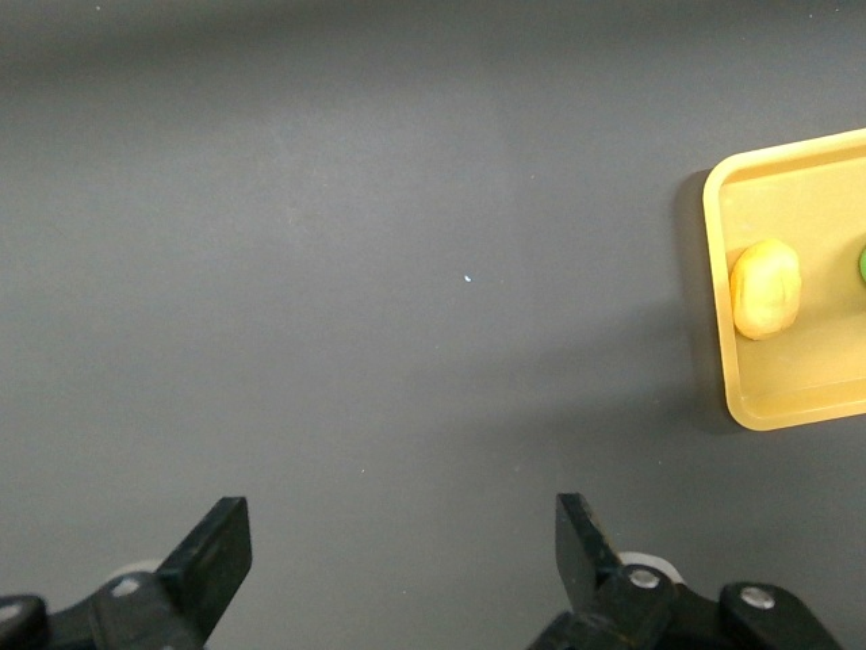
Which side of the image centre has room free of the potato at pixel <765, 278>, right or left?
A) right
B) left
B) left
If I poke the potato at pixel <765, 278> on its right side, will it slide toward the centre of the photo?
A) yes
B) no
A) yes
